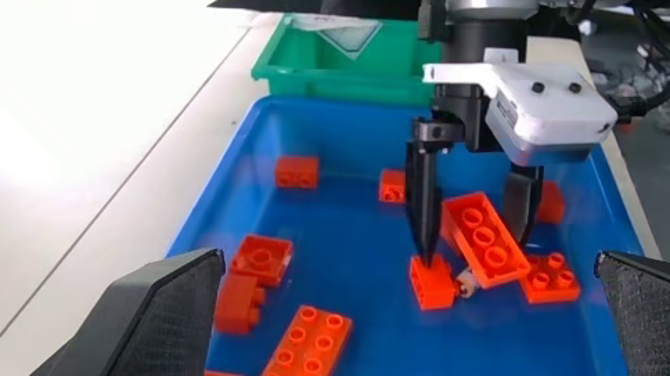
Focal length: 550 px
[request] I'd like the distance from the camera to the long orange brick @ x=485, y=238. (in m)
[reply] 0.315 m from the camera.
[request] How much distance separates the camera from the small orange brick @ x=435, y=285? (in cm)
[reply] The camera is 30.1 cm from the small orange brick @ x=435, y=285.
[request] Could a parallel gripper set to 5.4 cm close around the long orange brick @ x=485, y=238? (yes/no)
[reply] yes
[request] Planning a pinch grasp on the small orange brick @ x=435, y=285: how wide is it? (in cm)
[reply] About 2.5 cm across.
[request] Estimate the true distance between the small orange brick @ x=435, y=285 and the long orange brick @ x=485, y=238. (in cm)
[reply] Roughly 4.2 cm.
